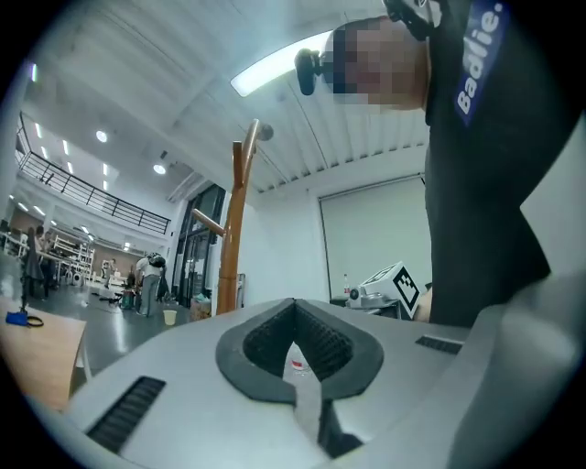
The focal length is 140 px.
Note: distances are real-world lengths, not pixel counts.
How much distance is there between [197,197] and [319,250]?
566.6cm

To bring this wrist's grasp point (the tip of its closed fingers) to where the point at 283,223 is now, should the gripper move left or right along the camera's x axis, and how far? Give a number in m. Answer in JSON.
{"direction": "left", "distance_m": 0.180}

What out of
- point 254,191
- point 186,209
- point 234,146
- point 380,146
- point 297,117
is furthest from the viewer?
point 186,209

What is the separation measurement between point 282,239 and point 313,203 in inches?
30.56

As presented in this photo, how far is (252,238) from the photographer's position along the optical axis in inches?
100.10

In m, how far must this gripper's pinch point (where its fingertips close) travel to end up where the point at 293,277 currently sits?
1.950

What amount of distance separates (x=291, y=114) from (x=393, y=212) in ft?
6.342

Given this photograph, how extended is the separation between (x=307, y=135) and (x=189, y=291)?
4937 millimetres

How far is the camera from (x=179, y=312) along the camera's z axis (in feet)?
8.785

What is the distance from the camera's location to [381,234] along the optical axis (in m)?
1.818

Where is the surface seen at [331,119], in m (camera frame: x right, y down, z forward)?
(0.452, -1.327, 1.331)

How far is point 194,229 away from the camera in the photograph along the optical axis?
4.210 m

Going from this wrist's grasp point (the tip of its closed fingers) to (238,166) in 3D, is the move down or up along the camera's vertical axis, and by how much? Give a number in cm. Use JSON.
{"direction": "up", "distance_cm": 18.7}

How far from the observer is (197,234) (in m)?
4.025

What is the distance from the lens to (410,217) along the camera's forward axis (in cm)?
169.4

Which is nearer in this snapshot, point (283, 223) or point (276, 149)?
point (276, 149)

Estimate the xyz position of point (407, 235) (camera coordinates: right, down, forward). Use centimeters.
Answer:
(163.2, 5.3, 164.5)

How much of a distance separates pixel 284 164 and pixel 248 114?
90.4cm

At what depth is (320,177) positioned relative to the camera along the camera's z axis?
2.161 meters

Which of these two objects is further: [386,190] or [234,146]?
[386,190]

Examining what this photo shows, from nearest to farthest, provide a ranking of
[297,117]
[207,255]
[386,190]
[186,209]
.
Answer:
[297,117]
[386,190]
[207,255]
[186,209]

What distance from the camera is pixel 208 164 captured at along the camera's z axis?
162.1cm

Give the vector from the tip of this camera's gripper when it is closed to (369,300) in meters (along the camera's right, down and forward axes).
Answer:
(0.100, 0.045, 0.061)

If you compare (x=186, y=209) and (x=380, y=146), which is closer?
(x=380, y=146)

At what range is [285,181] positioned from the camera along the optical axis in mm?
2400

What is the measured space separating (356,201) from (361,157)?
2.373 feet

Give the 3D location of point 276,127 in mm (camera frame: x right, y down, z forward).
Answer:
(-198, -1259, 1429)
